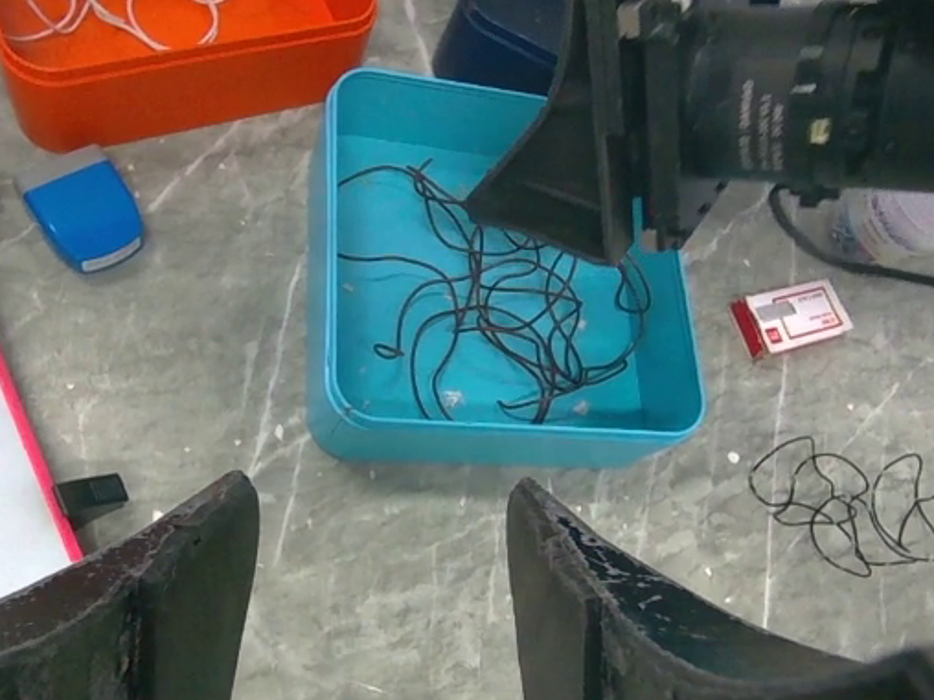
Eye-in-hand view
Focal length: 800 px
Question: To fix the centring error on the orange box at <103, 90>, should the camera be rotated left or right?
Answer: left

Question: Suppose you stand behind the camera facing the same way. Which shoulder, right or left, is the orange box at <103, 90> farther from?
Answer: right

